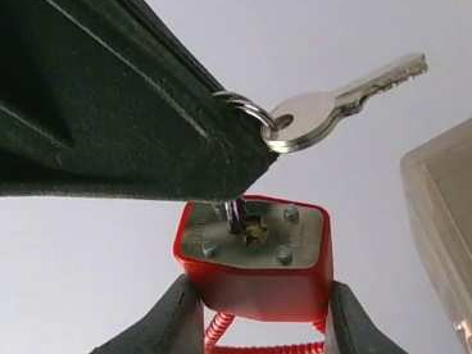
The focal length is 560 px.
the red lock measured width	1.3 in
measured distance the red lock @ (262, 275) to the thin key @ (311, 112)	1.4 in
